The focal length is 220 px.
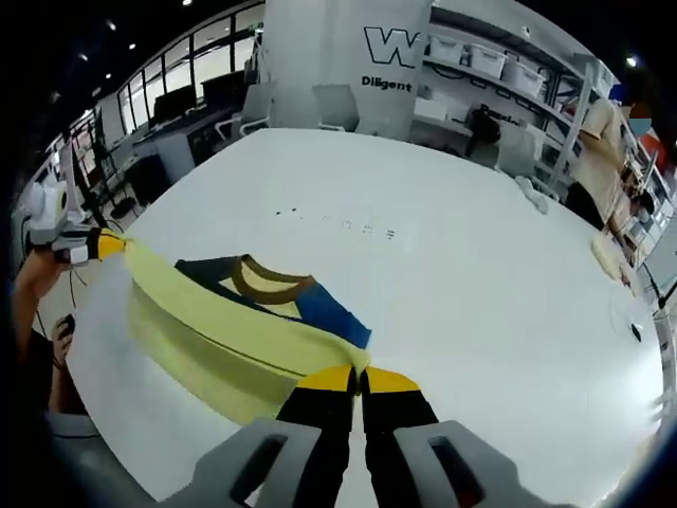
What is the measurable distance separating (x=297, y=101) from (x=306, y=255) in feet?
8.04

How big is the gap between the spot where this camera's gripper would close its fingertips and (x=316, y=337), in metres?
0.04

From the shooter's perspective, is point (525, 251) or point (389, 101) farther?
point (389, 101)

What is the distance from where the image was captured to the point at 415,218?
445 mm

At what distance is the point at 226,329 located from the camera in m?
0.14

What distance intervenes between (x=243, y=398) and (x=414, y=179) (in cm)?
60.5

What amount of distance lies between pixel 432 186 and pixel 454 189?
71 mm

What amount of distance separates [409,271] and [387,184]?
0.898 ft

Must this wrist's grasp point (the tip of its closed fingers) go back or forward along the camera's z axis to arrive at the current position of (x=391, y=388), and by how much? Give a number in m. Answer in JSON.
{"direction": "back", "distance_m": 0.043}

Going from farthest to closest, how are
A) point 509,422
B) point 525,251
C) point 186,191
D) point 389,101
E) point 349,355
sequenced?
point 389,101 > point 186,191 > point 525,251 > point 509,422 > point 349,355

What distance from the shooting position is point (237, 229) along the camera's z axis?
1.293 ft

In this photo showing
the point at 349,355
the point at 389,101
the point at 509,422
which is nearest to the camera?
the point at 349,355

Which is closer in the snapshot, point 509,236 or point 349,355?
point 349,355

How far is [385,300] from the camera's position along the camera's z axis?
12.40 inches

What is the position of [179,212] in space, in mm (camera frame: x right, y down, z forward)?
(-439, -133, 430)

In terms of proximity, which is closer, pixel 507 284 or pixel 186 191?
pixel 507 284

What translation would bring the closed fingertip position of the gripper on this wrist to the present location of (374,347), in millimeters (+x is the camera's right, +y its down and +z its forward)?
(18, 50, 140)

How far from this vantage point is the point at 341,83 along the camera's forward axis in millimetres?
1824

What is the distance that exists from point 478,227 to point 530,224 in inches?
9.49

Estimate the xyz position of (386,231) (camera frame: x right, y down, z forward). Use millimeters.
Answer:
(65, -62, 411)

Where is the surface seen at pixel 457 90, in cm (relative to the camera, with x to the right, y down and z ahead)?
(109.1, -180.1, 158.0)

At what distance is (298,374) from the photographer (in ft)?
0.41

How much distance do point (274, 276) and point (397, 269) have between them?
192 millimetres

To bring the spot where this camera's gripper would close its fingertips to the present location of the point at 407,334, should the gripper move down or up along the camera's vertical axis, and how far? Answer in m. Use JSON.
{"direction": "down", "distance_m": 0.039}

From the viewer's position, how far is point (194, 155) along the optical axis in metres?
1.49

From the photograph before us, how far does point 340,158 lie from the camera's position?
2.039ft

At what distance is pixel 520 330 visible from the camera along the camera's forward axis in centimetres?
28.4
